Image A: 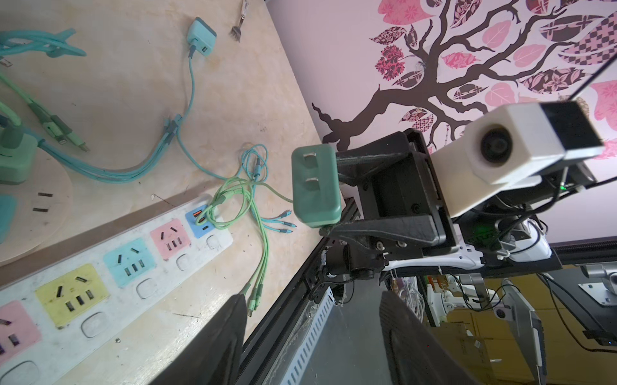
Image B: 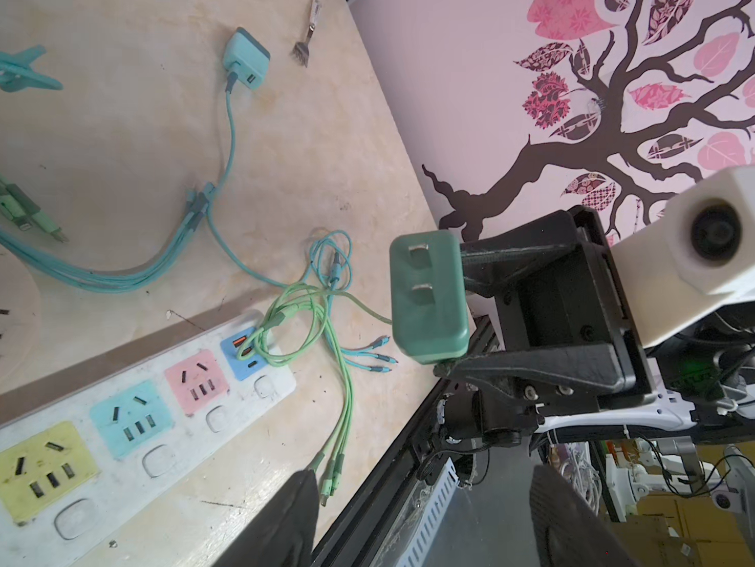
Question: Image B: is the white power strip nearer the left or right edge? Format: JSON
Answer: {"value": "left"}

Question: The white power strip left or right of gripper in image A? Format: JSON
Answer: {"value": "left"}

